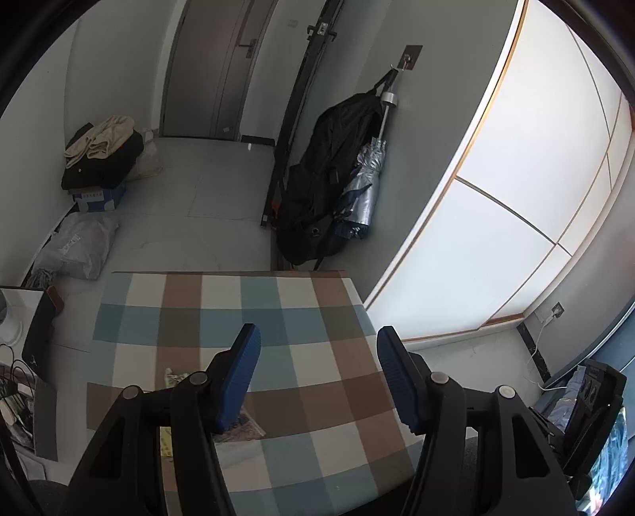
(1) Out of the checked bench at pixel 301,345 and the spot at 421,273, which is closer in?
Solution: the checked bench at pixel 301,345
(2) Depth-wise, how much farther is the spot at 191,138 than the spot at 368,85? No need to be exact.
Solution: ~1403 millimetres
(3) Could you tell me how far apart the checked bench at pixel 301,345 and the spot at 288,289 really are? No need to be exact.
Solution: ~104 millimetres
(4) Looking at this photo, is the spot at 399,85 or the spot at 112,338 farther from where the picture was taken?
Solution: the spot at 399,85
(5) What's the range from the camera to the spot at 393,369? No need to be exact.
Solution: ~90 millimetres
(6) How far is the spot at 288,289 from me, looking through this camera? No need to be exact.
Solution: ~414 millimetres
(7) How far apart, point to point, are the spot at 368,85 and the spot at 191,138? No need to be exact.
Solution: ~2134 millimetres
